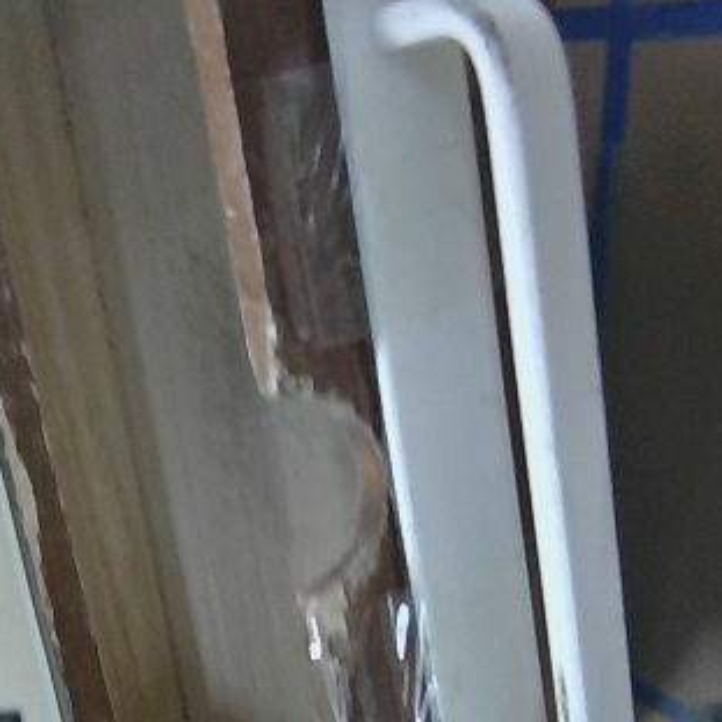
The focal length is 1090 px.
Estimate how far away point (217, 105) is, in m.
0.184
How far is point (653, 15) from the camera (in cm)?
32.1
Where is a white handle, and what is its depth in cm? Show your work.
Location: (395, 1)
Endpoints: (384, 410), (598, 379)
Apparent size = sqrt((598 - 384)^2 + (410 - 379)^2) = 216 px
Actual size ≈ 3.8 cm
Distance = focal length * actual size / apparent size = 1090 * 3.8 / 216 = 19.2 cm
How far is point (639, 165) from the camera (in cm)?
34.1
